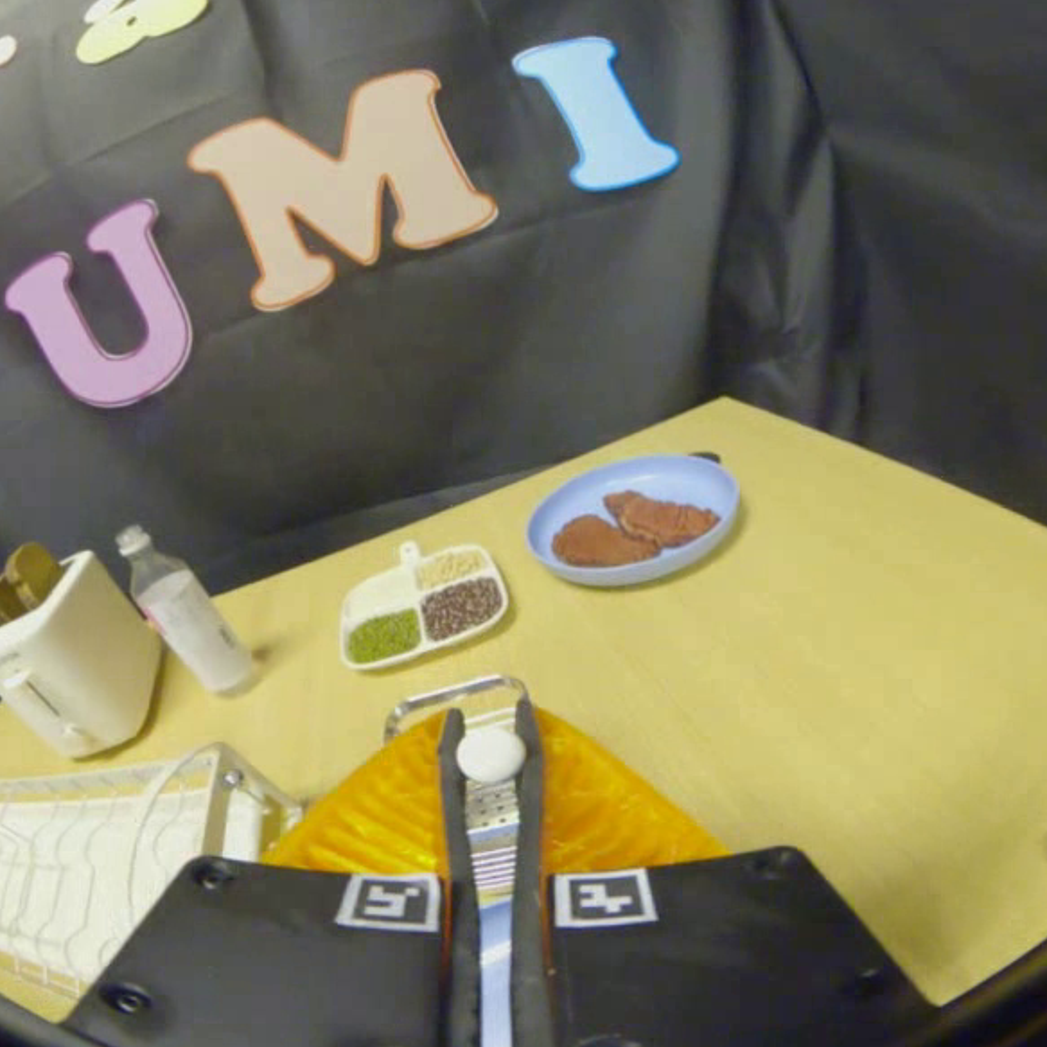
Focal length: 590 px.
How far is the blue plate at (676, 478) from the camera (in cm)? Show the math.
True size ≈ 19.8 cm
Opposite edges: (531, 547), (738, 495)
Size in pixels = sqrt((738 - 531)^2 + (547 - 495)^2) = 213 px
Depth = focal length * true size / size in pixels = 590 * 19.8 / 213 = 54.8 cm
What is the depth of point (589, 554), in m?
0.50
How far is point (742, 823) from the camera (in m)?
0.24
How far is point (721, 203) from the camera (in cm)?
71.3
